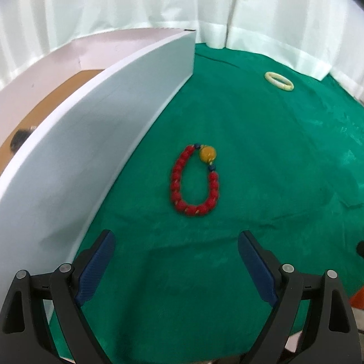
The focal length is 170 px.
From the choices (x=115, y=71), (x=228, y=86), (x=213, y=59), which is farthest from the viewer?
(x=213, y=59)

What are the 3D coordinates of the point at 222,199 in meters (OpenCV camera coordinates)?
(0.044, 0.018, 0.181)

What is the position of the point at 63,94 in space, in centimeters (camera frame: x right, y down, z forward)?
(-25.7, -19.4, 27.5)

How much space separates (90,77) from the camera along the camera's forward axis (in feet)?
1.004

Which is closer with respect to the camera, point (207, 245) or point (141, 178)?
point (207, 245)

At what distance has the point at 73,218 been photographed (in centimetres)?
12.5

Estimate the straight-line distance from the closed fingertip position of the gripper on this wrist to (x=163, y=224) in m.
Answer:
0.035

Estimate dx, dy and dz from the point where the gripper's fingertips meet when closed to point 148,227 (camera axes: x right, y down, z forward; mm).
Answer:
(-27, 7, 31)

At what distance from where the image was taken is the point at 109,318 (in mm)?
112

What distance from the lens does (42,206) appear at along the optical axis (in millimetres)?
84

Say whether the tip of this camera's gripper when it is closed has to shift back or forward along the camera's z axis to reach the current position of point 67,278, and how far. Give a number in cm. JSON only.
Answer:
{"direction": "back", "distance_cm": 7.3}

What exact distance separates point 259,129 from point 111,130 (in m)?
0.213

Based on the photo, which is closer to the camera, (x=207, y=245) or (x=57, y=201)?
(x=57, y=201)

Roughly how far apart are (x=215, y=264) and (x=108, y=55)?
1.441ft

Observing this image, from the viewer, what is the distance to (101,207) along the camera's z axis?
6.69 inches

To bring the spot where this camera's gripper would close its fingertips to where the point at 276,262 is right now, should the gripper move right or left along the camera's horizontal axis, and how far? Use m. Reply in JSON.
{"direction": "right", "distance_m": 0.055}

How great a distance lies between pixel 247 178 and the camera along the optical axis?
19.7 centimetres

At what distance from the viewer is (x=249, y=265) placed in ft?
0.302

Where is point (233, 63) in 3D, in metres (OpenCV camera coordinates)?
(0.140, -0.313, 0.364)

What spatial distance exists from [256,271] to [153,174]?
14.6cm

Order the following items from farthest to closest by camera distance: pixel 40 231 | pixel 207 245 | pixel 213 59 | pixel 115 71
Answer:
pixel 213 59, pixel 207 245, pixel 115 71, pixel 40 231

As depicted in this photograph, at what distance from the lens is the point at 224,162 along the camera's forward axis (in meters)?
0.206

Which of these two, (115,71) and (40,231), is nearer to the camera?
(40,231)

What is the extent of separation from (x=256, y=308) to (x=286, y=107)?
1.135 feet

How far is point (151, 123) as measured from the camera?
8.90 inches

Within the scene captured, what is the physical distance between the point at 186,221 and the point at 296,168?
174mm

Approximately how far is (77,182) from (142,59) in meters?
0.125
